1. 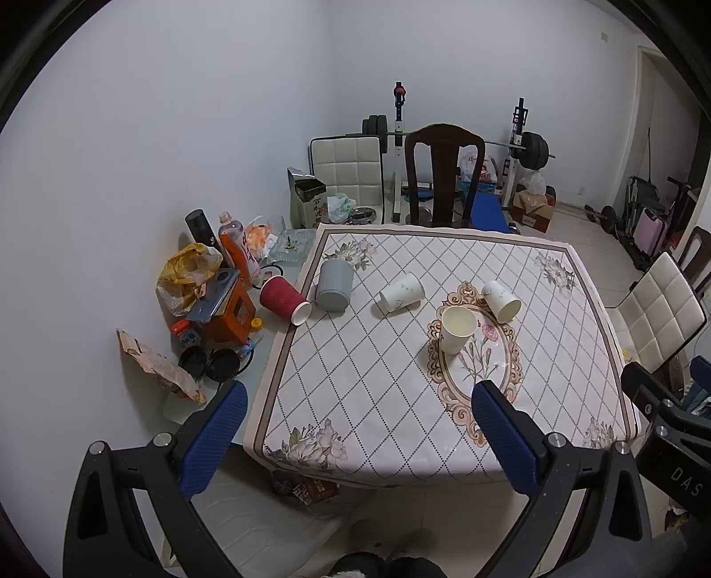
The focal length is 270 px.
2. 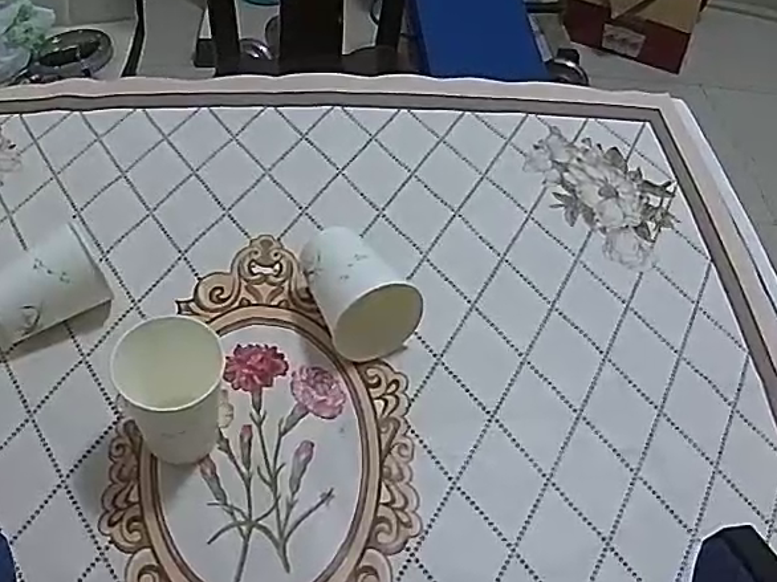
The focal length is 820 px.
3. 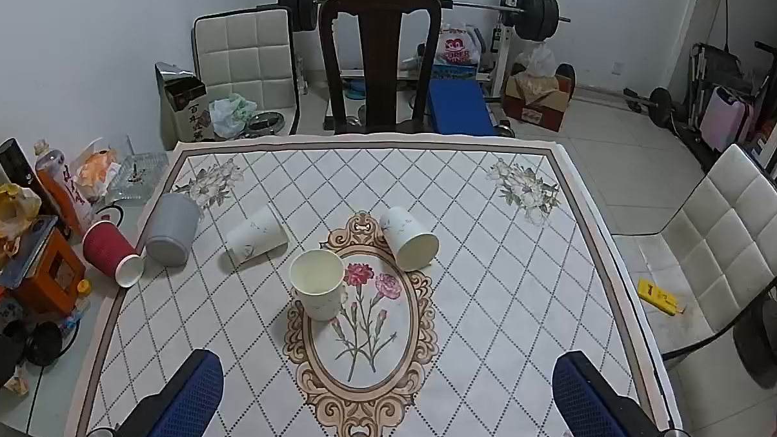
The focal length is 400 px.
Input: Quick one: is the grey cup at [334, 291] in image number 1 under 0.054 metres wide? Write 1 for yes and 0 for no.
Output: 0
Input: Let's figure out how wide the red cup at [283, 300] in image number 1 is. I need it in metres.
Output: 0.076 metres
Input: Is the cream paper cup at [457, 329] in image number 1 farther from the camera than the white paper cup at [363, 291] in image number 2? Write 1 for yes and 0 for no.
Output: 0
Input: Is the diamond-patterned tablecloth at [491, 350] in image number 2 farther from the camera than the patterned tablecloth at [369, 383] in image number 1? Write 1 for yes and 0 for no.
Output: 1
